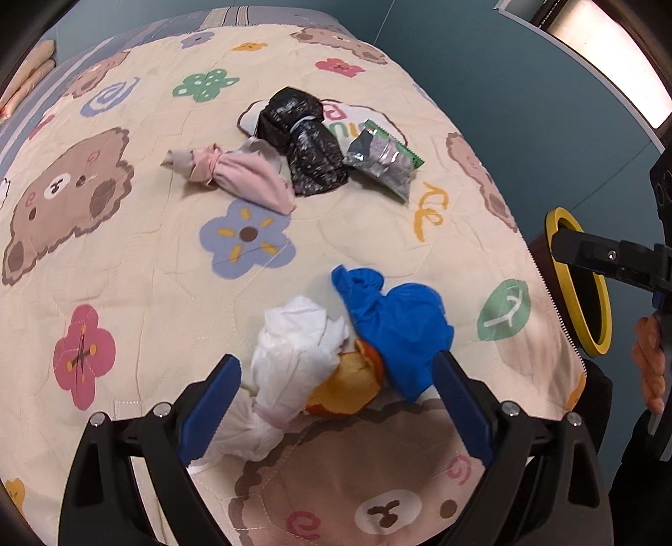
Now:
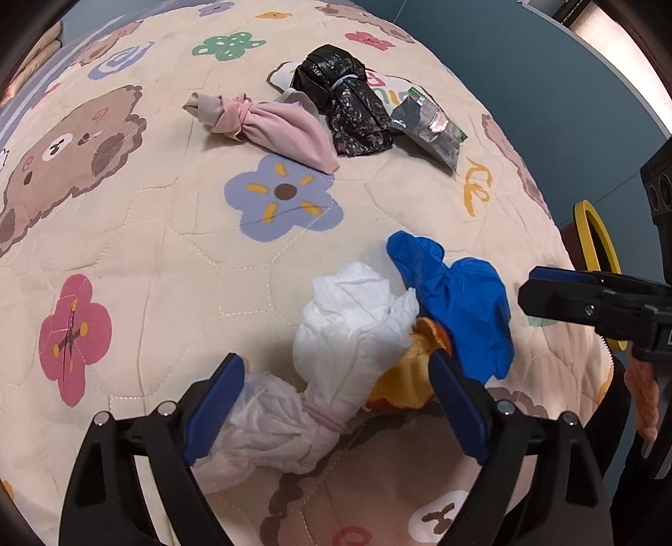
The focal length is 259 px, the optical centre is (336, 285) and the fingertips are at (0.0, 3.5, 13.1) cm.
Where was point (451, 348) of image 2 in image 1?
[381, 365]
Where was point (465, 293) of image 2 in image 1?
[398, 317]
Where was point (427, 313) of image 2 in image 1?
[358, 335]
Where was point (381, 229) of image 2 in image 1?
[328, 263]
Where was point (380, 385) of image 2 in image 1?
[317, 394]
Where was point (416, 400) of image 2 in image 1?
[351, 407]
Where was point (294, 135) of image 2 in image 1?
[254, 183]
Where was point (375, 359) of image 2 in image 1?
[310, 373]
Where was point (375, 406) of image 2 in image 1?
[314, 410]
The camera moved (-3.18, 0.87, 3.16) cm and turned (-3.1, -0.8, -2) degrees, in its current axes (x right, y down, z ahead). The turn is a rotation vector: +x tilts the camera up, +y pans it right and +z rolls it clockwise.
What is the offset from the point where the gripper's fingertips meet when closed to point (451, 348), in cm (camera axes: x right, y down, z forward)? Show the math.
In image 1: (381, 365)
Lens distortion: too large to triangulate
Depth: about 12.6 cm
Right of the camera: about 6.2 cm
Down from the camera: about 3.4 cm
From the fingertips = (right, down, depth) - fingertips = (6.2, 3.4, 12.6) - (0.0, 3.5, 13.1) = (6.2, -0.1, -0.5) cm
Between the fingers? no
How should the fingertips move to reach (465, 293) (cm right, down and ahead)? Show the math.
In image 1: (398, 317)
Lens distortion: too large to triangulate
Depth: about 13.2 cm
Right of the camera: about 7.2 cm
Down from the camera: about 0.5 cm
From the fingertips = (right, down, depth) - fingertips = (7.2, 0.5, 13.2) - (0.0, 3.5, 13.1) = (7.2, -3.0, 0.1) cm
Between the fingers? no
